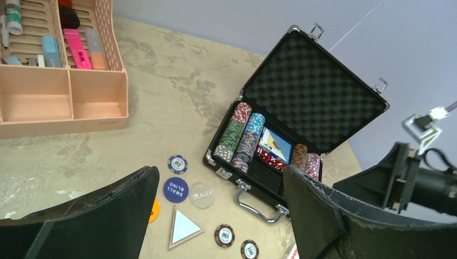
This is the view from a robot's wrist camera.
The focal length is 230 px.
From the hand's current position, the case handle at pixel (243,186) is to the right.
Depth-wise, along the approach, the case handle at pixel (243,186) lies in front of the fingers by 0.15 m.
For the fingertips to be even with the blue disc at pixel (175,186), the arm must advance 0.13 m.
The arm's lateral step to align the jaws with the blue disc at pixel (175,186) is 0.10 m left.
